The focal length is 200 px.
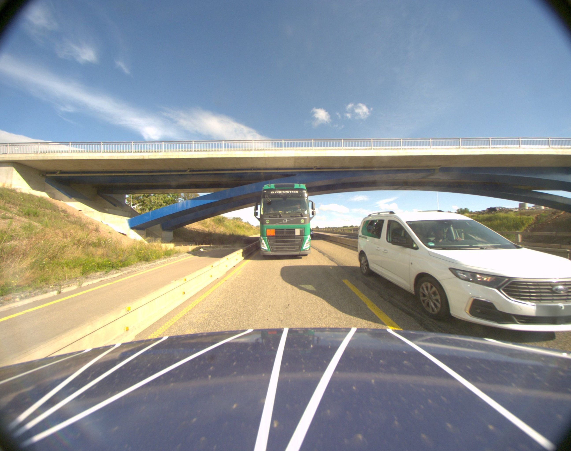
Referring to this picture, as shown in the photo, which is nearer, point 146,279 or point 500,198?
point 146,279

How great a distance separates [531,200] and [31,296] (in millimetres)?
42730

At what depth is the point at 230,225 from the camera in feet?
133

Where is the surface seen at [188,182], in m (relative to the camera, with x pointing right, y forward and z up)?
(-9.99, 20.50, 4.66)

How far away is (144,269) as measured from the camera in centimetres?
836

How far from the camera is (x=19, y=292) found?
5.32 m

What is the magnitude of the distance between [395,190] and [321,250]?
21.5 m

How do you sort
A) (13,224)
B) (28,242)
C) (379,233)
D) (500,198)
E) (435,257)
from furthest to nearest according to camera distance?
(500,198) → (13,224) → (28,242) → (379,233) → (435,257)

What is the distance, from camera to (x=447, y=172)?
19.1 m

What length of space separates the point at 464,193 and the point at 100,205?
44764 mm

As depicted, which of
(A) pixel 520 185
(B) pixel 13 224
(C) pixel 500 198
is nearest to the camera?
(B) pixel 13 224

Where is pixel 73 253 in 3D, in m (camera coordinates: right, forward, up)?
(-7.90, 7.43, -0.94)

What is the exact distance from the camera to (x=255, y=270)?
312 inches

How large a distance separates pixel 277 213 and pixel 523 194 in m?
31.9

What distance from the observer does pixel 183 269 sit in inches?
328

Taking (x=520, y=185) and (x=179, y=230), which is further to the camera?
(x=179, y=230)

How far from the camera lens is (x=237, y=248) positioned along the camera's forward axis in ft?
49.4

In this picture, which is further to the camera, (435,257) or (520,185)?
(520,185)

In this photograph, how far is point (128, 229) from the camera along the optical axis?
18258mm

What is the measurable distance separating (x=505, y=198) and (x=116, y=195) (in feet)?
166

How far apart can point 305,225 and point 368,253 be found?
4.55 metres

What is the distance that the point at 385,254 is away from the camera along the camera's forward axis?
4.54 metres

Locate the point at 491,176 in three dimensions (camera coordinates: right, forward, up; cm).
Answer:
(2001, 1956, 500)
